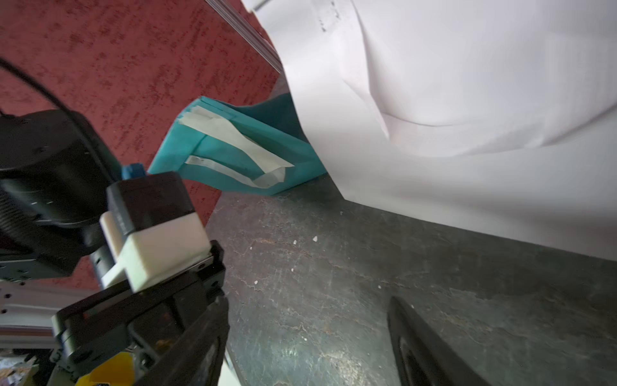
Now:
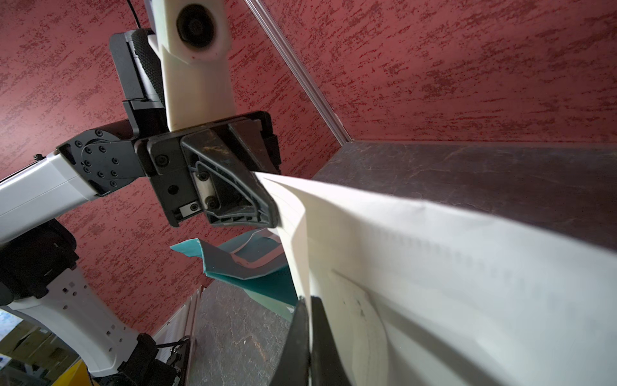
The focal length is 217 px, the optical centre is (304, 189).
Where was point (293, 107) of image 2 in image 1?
[219, 41]
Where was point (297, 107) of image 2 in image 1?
[223, 41]
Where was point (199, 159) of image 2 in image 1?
moved
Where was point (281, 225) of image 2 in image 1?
moved
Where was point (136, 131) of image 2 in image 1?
moved
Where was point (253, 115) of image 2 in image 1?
moved
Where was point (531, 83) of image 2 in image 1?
out of view
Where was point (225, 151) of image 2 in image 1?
moved
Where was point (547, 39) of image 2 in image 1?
out of view
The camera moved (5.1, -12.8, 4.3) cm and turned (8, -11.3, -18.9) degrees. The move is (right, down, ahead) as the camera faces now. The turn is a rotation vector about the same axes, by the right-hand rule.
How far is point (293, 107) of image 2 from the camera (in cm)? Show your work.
Match in image 1: (219, 41)
Lens distortion: small, but non-square pixels can throw off triangulation
Estimated depth ≈ 76.8 cm
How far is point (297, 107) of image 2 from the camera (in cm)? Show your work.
Match in image 1: (223, 41)
Lens distortion: small, but non-square pixels can throw off triangulation
Estimated depth ≈ 77.2 cm
